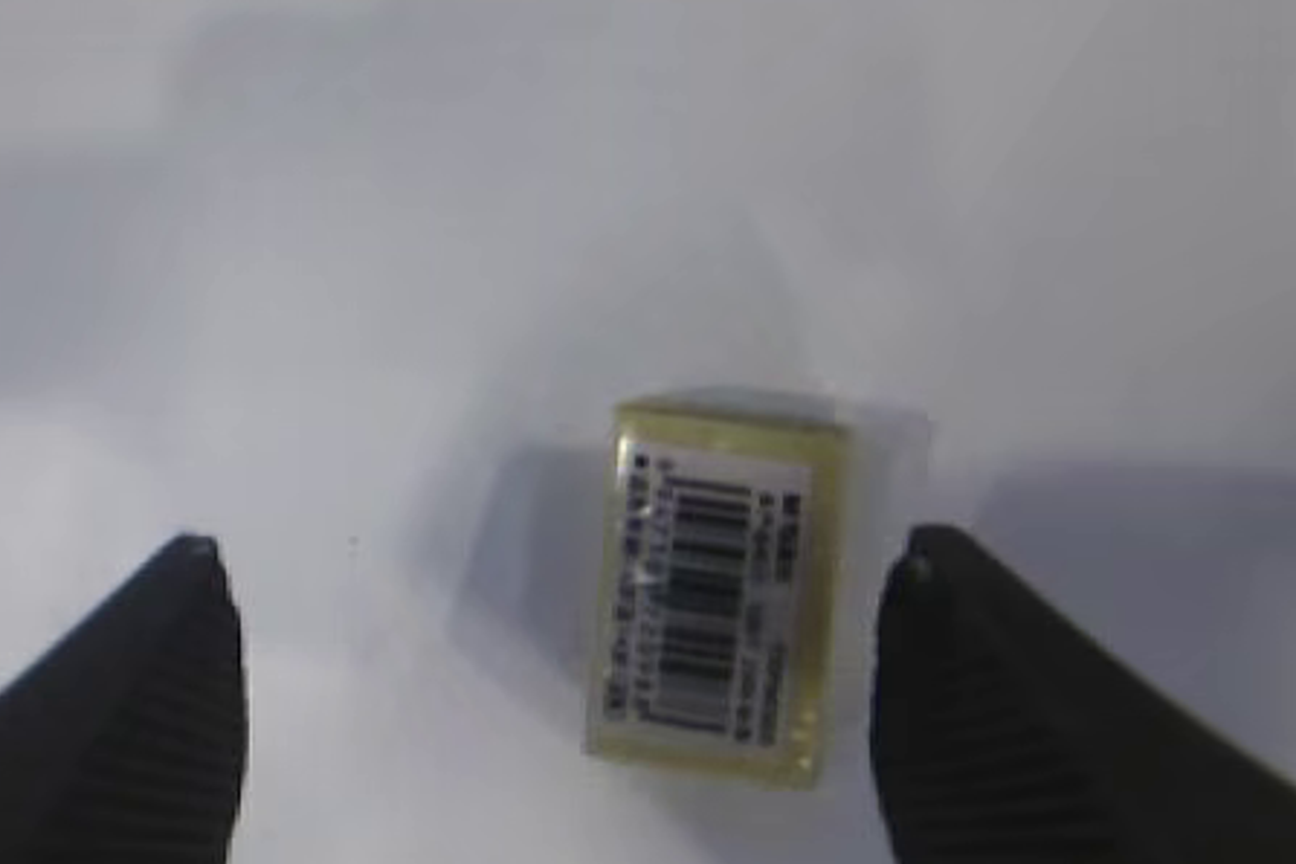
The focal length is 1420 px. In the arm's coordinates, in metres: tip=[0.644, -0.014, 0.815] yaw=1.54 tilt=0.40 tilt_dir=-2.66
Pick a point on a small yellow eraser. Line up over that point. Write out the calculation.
Small yellow eraser: at (714, 572)
Where the gripper would land: (584, 512)
Offset right in the picture ≈ 0.014 m
Offset up in the picture ≈ -0.002 m
Picture right, in the arm's axes = (cos(yaw), sin(yaw)) = (cos(1.54), sin(1.54)) = (0.031, 1.000)
Picture up, in the arm's axes = (-sin(yaw), cos(yaw)) = (-1.000, 0.031)
Move = offset right · picture right + offset up · picture up = 0.014 · (0.031, 1.000) + (-0.002) · (-1.000, 0.031) = (0.002, 0.014) m
New position = tip + move = (0.644, -0.014) + (0.002, 0.014) = (0.646, 0.000) m
Length of the move = √(0.002² + 0.014²) = 0.014 m
Lined up before moving (within 0.02 m)? 0.014 < 0.02, so yes
